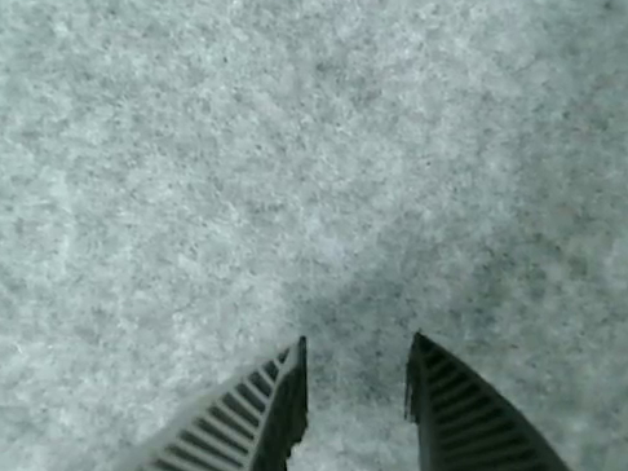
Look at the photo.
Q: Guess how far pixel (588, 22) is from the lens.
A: 12.8 centimetres
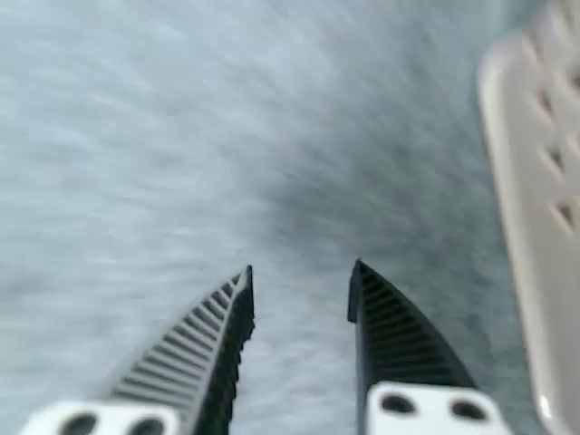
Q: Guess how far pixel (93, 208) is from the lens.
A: 17.1 centimetres
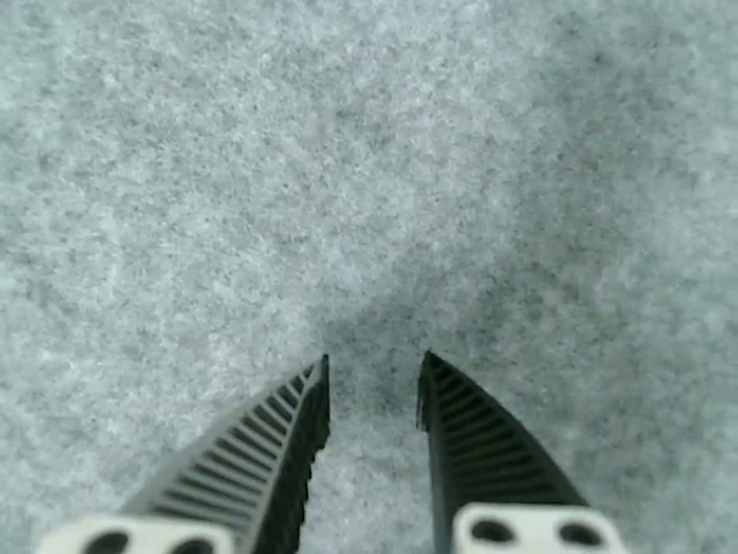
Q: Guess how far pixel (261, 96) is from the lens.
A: 12.4 centimetres
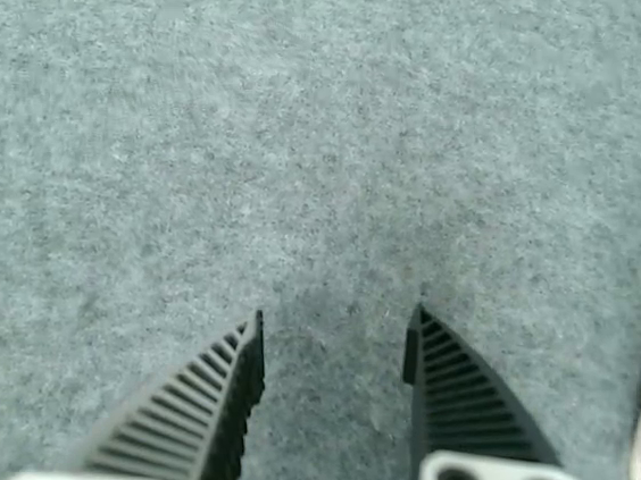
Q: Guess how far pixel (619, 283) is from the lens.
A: 20.0 centimetres
